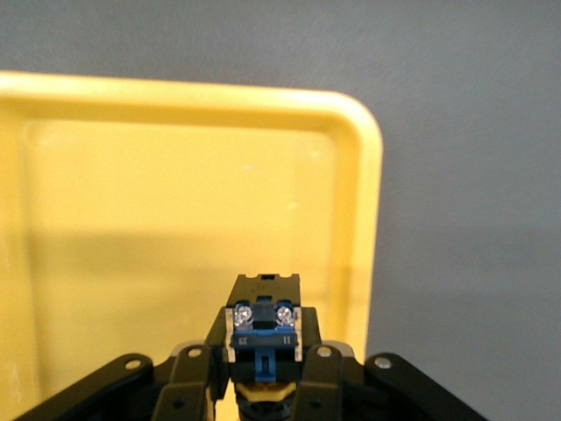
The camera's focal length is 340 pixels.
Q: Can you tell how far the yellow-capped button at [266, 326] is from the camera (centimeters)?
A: 12.4 centimeters.
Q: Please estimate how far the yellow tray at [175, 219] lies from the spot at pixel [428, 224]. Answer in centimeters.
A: 19.4 centimeters.
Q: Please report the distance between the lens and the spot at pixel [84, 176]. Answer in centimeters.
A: 23.4 centimeters.
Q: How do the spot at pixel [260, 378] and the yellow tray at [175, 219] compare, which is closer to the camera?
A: The spot at pixel [260, 378].
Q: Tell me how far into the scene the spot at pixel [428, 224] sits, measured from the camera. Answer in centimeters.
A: 26.7 centimeters.
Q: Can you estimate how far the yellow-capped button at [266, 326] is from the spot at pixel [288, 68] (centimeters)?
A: 18.4 centimeters.
